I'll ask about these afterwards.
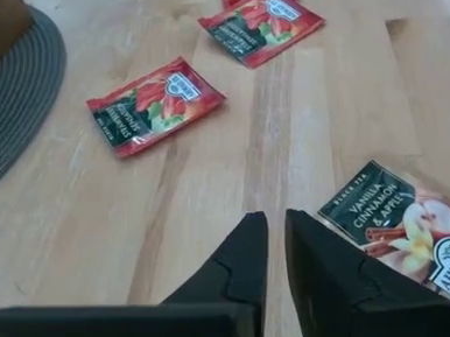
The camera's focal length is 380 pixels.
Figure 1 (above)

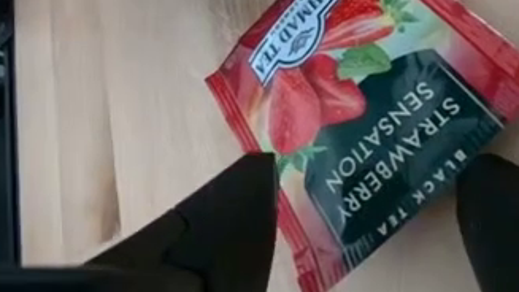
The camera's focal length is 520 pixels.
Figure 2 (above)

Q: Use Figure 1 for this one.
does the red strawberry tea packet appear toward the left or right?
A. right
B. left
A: B
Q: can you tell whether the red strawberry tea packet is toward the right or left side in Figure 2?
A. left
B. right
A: B
